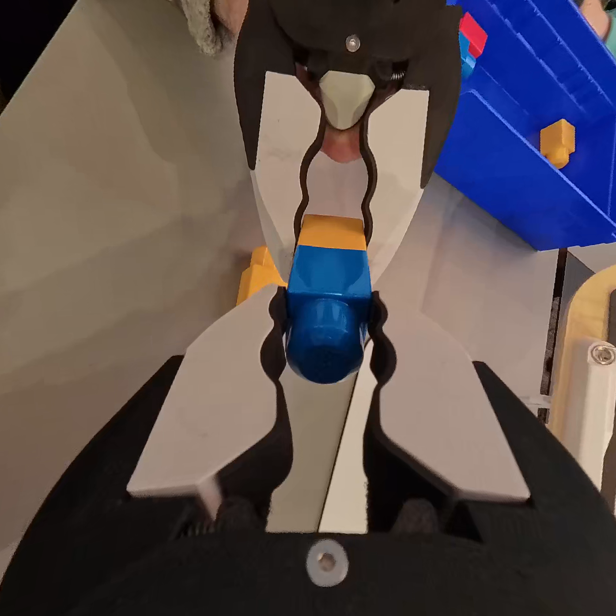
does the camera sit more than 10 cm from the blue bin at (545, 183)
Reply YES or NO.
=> YES
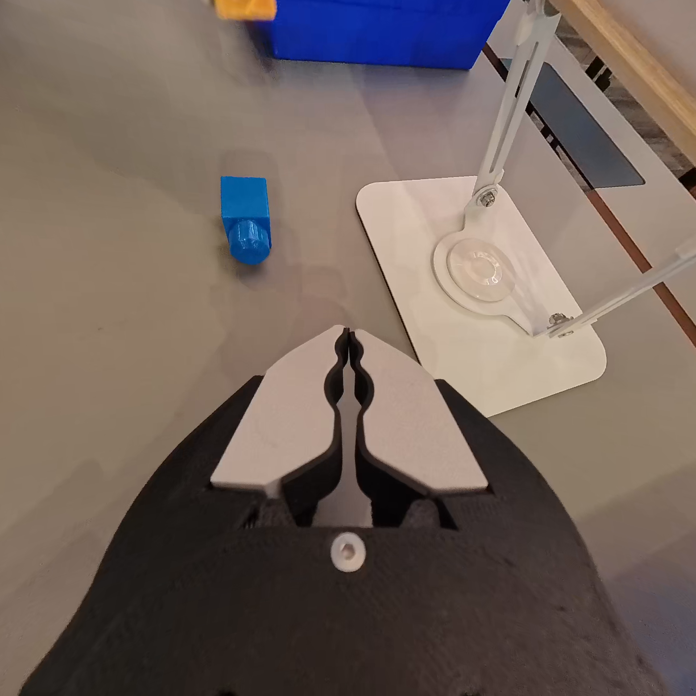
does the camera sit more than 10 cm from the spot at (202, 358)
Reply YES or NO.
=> YES
